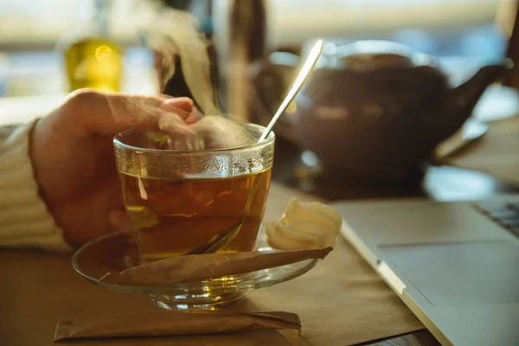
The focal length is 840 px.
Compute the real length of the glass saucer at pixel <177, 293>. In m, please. 0.133 metres.
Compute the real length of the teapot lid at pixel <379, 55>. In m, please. 0.084 metres.
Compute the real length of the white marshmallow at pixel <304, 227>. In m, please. 0.046 metres.
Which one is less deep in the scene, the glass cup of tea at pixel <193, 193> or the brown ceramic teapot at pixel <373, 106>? The glass cup of tea.
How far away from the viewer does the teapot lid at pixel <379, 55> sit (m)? 0.735 metres.
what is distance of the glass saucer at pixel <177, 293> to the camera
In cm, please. 44.9 centimetres.
